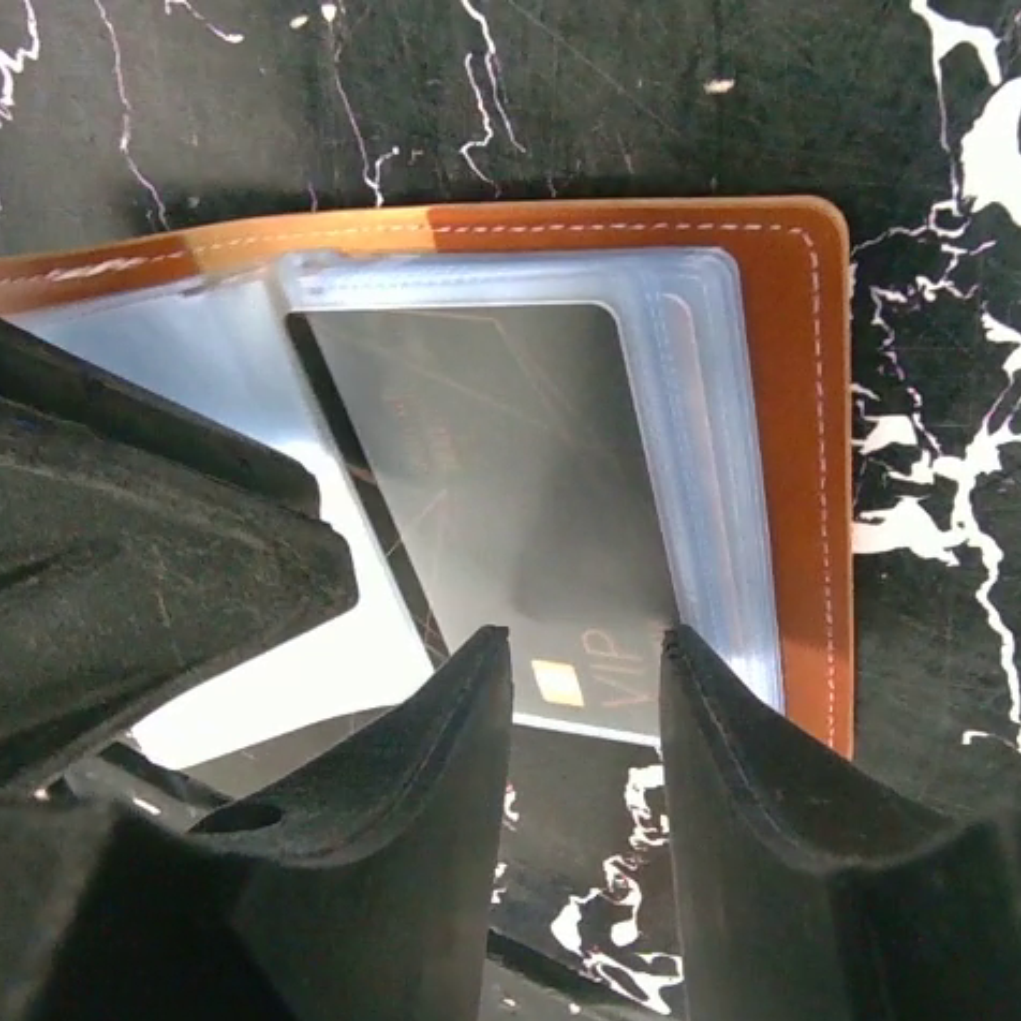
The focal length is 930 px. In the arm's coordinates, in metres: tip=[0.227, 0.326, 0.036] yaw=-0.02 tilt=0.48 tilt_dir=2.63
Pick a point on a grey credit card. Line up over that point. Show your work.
Grey credit card: pixel (475, 395)
Spot straight below the gripper: (601, 612)
Gap right in the image ≈ -0.020 m
Gap up in the image ≈ 0.038 m
Image right, in the arm's axes = (cos(yaw), sin(yaw)) = (cos(-0.02), sin(-0.02)) = (1.000, -0.020)
Image up, in the arm's axes = (-sin(yaw), cos(yaw)) = (0.020, 1.000)
Move = gap right · image right + gap up · image up = -0.020 · (1.000, -0.020) + 0.038 · (0.020, 1.000) = (-0.019, 0.038) m
Target = tip + move = (0.227, 0.326) + (-0.019, 0.038) = (0.208, 0.364) m
Length of the move = √((-0.019)² + 0.038²) = 0.042 m
Lined up to begin with (within 0.02 m)? 0.042 ≥ 0.02, so no
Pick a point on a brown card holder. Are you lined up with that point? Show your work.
Brown card holder: pixel (777, 234)
Spot straight below the gripper: (601, 612)
Gap right in the image ≈ 0.021 m
Gap up in the image ≈ 0.066 m
Image right, in the arm's axes = (cos(yaw), sin(yaw)) = (cos(-0.02), sin(-0.02)) = (1.000, -0.020)
Image up, in the arm's axes = (-sin(yaw), cos(yaw)) = (0.020, 1.000)
Move = gap right · image right + gap up · image up = 0.021 · (1.000, -0.020) + 0.066 · (0.020, 1.000) = (0.022, 0.066) m
Target = tip + move = (0.227, 0.326) + (0.022, 0.066) = (0.249, 0.392) m
Length of the move = √(0.022² + 0.066²) = 0.070 m
Lined up (within 0.02 m)? 0.070 ≥ 0.02, so no
